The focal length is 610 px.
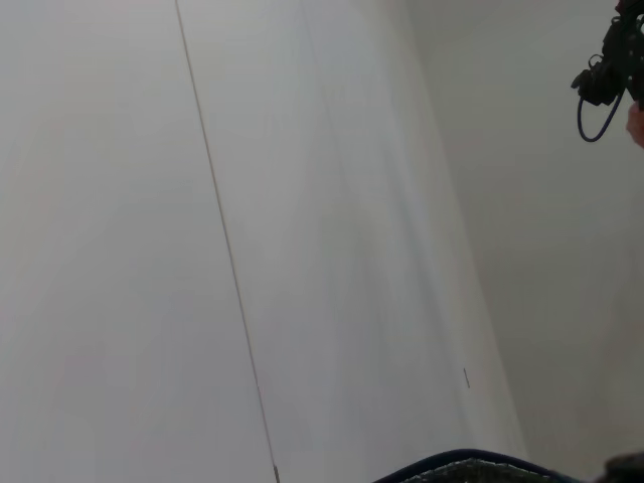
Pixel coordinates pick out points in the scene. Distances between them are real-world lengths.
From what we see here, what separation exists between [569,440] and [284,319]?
1144 mm

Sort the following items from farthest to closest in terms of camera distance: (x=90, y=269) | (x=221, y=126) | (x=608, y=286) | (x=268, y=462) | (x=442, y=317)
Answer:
(x=608, y=286), (x=442, y=317), (x=221, y=126), (x=268, y=462), (x=90, y=269)

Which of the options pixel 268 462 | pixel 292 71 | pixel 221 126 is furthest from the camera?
pixel 292 71

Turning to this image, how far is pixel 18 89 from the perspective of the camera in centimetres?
50.2

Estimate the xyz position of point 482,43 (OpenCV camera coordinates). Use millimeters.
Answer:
(462, -556, 1707)

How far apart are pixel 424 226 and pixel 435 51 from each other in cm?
67.2

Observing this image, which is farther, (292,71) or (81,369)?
(292,71)

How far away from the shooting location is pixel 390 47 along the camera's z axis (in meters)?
1.523

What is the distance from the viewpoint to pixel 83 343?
0.486 m

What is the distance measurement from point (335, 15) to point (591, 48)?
0.752m

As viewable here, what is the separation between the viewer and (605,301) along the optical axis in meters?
1.546

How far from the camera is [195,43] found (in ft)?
2.465

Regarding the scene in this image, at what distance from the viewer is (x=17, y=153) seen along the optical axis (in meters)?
0.485

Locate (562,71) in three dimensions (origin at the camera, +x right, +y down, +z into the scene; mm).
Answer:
(644, -450, 1609)

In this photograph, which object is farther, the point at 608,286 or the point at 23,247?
the point at 608,286

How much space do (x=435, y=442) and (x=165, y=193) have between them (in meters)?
0.688

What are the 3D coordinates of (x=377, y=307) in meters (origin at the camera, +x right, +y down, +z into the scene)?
(0.104, 0.104, 1.012)

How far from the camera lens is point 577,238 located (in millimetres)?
1580

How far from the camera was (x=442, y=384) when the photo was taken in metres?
1.176

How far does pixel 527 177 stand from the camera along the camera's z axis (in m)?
1.638

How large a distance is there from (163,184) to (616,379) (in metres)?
1.333

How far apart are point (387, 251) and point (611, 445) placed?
34.21 inches

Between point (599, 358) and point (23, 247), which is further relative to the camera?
point (599, 358)
